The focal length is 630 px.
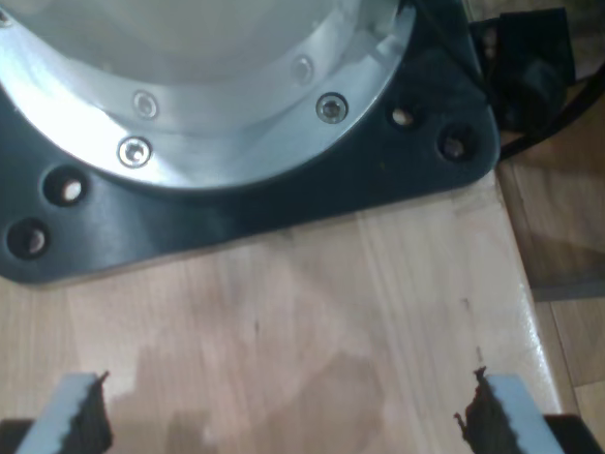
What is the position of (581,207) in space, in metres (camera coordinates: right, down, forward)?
(0.451, -0.032, 1.027)

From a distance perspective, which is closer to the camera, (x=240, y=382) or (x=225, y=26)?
(x=225, y=26)

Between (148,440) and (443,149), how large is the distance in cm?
11.5

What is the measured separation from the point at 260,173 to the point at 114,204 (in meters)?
0.04

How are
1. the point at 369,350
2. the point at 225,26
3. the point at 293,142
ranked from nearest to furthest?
the point at 225,26
the point at 293,142
the point at 369,350

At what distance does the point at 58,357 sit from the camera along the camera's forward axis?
17.6cm

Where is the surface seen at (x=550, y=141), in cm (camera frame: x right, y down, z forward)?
(40.5, -14.0, 103.6)

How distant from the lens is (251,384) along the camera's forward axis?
0.578 feet

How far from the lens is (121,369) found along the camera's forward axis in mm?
176

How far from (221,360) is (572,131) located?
3.276ft

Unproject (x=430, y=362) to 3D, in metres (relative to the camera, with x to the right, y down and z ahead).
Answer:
(0.036, 0.038, 0.178)

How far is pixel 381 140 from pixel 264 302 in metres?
0.06

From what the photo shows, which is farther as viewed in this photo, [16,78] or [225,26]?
[16,78]

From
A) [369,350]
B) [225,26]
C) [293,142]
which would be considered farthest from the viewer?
[369,350]

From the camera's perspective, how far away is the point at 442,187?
18.0 cm

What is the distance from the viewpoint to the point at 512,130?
187 mm

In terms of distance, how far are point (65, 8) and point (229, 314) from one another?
107 mm

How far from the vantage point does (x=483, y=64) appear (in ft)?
0.60

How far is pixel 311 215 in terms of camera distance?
0.562ft

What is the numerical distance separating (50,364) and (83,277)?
0.082 ft

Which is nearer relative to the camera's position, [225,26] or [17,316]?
[225,26]

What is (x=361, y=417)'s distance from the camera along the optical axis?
0.18m

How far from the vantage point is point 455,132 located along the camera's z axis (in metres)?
0.18
